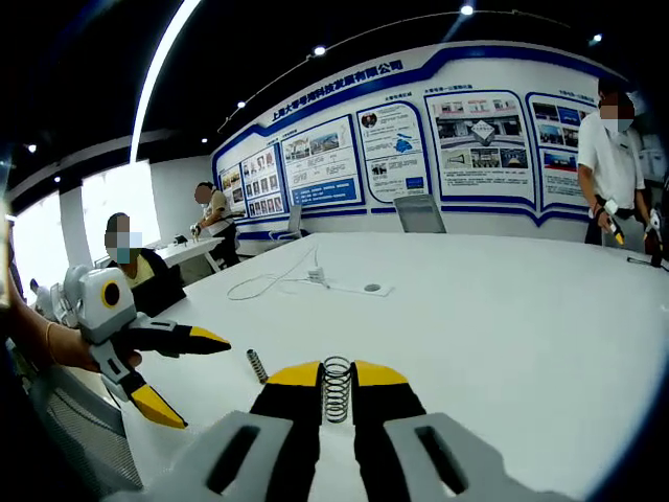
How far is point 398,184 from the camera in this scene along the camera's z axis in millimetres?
2117

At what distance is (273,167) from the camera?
3.044 metres

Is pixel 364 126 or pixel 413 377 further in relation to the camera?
pixel 364 126

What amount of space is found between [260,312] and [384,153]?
210.5 centimetres

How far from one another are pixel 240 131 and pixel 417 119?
306.2 centimetres

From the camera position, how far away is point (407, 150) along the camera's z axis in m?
1.921

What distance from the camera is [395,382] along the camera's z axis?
0.078m

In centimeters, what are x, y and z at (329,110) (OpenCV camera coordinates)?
(-10.4, -177.3, 220.2)

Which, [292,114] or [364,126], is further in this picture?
[292,114]

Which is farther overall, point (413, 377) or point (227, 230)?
point (227, 230)

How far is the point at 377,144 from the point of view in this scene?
6.782ft

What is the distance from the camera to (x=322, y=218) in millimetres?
2858

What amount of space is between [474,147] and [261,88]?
119.04 inches

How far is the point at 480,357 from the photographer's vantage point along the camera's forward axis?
247 millimetres

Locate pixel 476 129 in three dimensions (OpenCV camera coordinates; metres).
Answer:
(1.249, -1.173, 1.448)

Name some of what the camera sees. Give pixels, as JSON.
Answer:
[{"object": "spring", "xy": [336, 389]}]

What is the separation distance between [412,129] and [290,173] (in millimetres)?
1785

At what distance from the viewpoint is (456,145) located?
1.626 m
